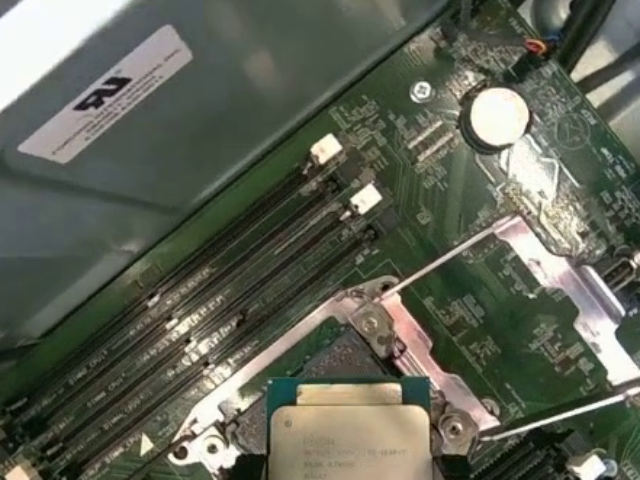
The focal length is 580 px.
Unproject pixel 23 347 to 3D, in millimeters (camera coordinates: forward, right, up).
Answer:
(203, -106, -38)

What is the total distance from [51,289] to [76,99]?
0.361 ft

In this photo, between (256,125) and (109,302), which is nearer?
(256,125)

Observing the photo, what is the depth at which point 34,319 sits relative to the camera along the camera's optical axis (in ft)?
0.653

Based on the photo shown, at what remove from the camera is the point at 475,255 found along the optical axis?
7.98 inches

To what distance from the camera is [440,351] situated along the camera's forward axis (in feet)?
0.665

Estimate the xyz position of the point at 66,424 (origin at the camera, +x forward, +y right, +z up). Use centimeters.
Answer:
(20.1, -9.0, -6.5)

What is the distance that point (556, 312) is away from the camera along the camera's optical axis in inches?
7.97

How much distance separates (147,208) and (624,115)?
0.576ft

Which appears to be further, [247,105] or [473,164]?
[473,164]

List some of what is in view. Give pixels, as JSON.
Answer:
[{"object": "cpu cover", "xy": [576, 290]}]

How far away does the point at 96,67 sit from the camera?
0.082m

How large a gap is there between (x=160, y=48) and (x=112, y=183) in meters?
0.046

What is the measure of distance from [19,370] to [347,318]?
0.119m

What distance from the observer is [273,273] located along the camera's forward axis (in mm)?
199

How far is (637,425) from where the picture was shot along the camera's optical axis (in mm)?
202

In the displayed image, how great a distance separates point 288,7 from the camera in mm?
111

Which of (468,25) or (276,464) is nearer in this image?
(276,464)
